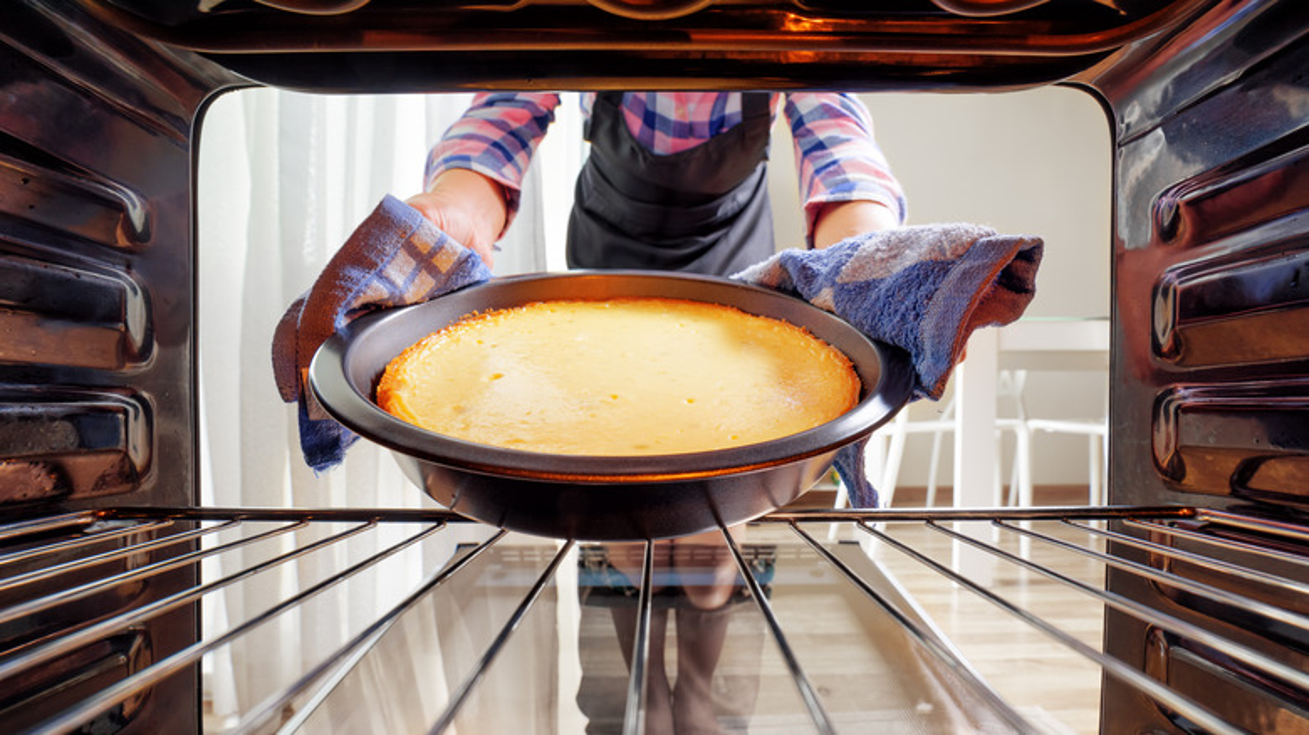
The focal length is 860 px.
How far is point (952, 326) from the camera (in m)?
0.430
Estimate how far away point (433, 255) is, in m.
0.525
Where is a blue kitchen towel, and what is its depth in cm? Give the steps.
Pixel: (912, 297)
Endpoints: (734, 277), (1039, 254)
Size in pixels = √((1039 - 734)² + (277 - 254)²) = 306 px
True size ≈ 16.3 cm
Depth = focal length · true size / size in pixels = 860 · 16.3 / 306 = 45.8 cm
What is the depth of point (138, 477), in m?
0.465
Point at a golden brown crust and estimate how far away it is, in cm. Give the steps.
Pixel: (620, 380)
Endpoints: (381, 380), (858, 380)
Size in pixels = 858 - 381 = 477 px
True size ≈ 25.6 cm
Depth = focal length · true size / size in pixels = 860 · 25.6 / 477 = 46.2 cm
